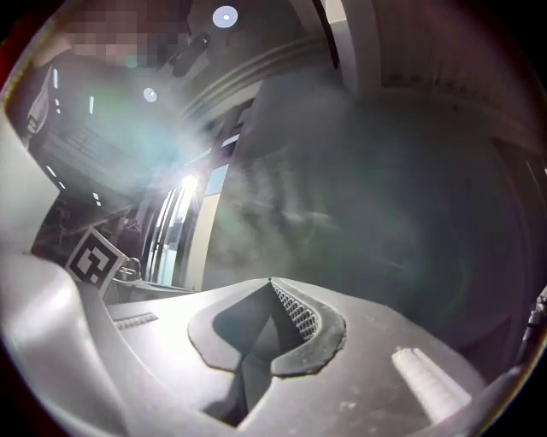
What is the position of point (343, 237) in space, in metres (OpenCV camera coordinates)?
(0.311, 0.097, 0.523)

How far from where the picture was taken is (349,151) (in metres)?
0.637

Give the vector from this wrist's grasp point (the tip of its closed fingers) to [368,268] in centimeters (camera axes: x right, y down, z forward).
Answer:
(39.8, 16.2, 32.5)

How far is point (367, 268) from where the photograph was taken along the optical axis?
0.435 meters

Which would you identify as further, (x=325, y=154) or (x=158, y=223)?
(x=158, y=223)

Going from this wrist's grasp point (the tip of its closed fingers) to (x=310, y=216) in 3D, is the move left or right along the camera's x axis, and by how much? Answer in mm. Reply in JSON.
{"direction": "right", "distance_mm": 195}

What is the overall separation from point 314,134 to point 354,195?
53.1cm

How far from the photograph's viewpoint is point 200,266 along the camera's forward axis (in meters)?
1.233

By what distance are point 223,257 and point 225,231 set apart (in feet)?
0.556

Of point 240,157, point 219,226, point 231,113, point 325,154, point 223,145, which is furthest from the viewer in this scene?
point 231,113

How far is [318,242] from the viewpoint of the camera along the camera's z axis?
22.18 inches

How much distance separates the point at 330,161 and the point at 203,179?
1.780 meters

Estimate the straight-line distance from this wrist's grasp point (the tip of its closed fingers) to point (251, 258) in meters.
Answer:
0.608

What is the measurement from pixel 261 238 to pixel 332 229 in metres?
0.370

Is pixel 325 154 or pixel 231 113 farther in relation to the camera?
pixel 231 113

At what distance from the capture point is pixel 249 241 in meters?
0.724

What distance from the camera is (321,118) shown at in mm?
818

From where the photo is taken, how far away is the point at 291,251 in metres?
0.603

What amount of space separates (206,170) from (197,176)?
0.677 feet

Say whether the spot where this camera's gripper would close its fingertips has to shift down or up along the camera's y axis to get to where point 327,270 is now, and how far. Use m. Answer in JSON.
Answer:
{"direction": "down", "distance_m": 0.181}

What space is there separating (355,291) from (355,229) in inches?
10.36

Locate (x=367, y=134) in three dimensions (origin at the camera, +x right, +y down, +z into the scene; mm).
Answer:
(591, -509, 619)

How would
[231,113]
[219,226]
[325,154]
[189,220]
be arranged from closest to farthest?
[325,154]
[219,226]
[189,220]
[231,113]

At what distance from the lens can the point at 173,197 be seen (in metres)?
2.023

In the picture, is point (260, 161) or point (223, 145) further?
point (223, 145)

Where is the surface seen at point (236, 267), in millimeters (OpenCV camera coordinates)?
(-209, 301, 700)

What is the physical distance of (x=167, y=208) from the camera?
2.030 m
